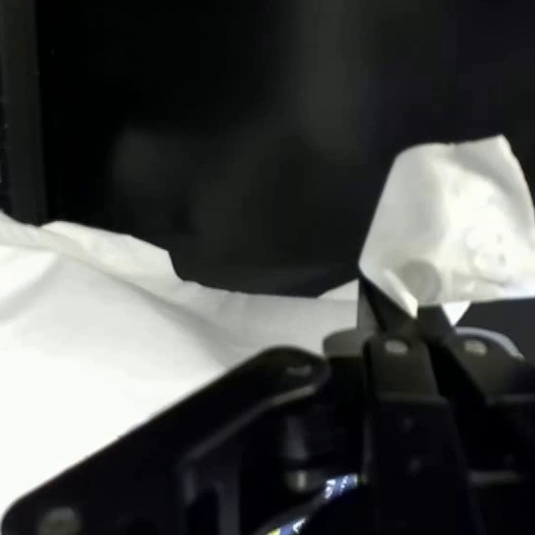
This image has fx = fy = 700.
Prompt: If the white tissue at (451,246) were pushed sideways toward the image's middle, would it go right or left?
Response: left

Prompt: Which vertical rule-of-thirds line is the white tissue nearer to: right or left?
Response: right

